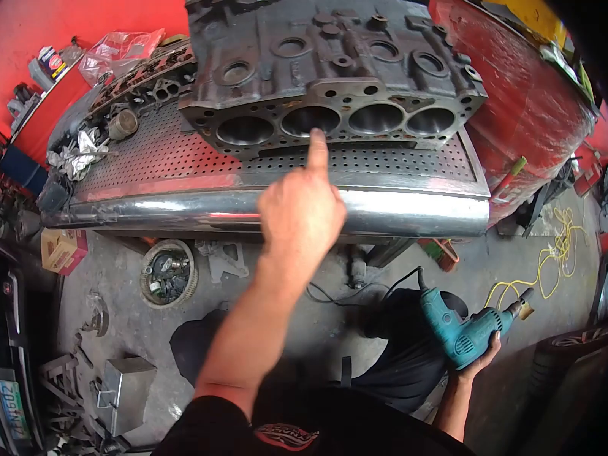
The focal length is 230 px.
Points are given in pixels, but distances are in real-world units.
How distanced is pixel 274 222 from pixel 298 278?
0.06 metres

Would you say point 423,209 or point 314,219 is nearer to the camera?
point 314,219

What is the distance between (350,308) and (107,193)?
2.795 feet

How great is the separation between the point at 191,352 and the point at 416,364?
0.46 meters

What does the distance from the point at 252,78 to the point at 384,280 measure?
0.85 meters

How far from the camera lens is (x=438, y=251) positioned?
0.83 metres

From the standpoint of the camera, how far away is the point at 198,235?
72.1 centimetres

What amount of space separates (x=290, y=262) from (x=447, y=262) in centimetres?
85.9

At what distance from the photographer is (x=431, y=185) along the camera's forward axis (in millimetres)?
306

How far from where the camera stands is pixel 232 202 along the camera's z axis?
339 mm

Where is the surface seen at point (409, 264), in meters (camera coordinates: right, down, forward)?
(0.439, 0.145, 0.885)

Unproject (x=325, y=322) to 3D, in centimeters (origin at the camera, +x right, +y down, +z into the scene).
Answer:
(8.7, 35.0, 82.3)

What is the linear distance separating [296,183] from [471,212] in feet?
0.95

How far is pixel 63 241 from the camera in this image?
0.82 metres

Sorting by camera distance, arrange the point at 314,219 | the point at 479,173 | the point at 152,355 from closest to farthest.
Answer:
the point at 314,219 → the point at 479,173 → the point at 152,355

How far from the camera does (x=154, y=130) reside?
0.44 meters

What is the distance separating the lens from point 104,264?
972 mm

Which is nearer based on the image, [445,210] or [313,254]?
[313,254]

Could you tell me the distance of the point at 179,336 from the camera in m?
0.40

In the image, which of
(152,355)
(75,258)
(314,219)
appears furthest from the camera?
(75,258)

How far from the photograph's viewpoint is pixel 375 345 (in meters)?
0.76

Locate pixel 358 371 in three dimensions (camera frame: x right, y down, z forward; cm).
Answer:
(22.7, 54.8, 76.7)
